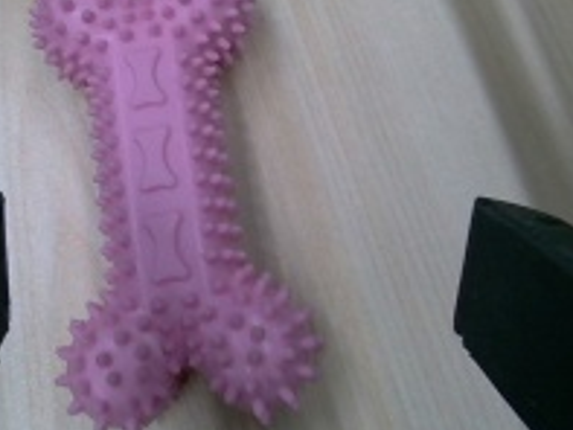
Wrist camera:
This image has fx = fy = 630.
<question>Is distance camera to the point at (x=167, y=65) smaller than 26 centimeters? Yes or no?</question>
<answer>Yes.</answer>
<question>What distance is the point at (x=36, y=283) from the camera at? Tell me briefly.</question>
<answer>Looks like 16.1 centimeters.</answer>
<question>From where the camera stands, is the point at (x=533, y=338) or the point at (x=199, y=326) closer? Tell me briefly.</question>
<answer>It looks like the point at (x=533, y=338) is nearer.</answer>
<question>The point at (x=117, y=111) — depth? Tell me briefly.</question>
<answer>It's roughly 14.3 centimeters from the lens.</answer>
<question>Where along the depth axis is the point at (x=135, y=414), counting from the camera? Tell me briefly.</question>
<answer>Its depth is about 13.1 centimeters.</answer>
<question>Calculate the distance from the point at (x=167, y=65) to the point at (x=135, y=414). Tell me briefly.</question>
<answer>I'd say 7.9 centimeters.</answer>
